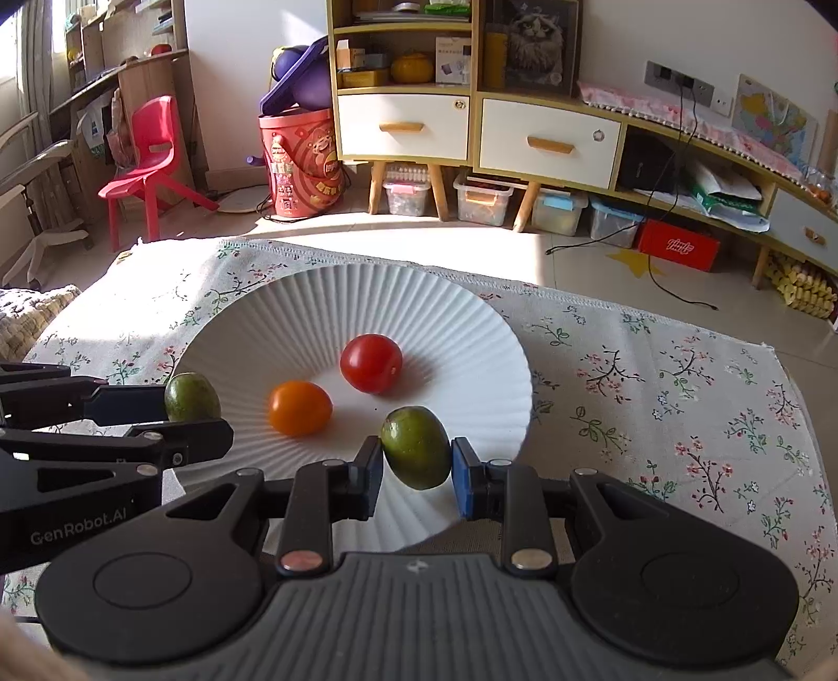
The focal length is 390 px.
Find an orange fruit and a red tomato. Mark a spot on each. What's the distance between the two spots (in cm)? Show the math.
Orange fruit: pixel (299, 407), depth ≈ 20.7 cm
Red tomato: pixel (370, 363), depth ≈ 22.8 cm
Gap in the image plane ≈ 4.4 cm
Depth gap = 22.8 − 20.7 = 2.1 cm
Distance = √(gap in the image plane² + depth gap²) = √(4.4² + 2.1²) = 4.9 cm
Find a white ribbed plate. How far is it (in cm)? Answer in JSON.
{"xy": [461, 325], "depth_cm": 25.1}
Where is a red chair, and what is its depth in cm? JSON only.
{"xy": [149, 156], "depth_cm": 108.0}
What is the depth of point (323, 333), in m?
0.267
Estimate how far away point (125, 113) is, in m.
0.963
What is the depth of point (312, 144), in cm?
103.1
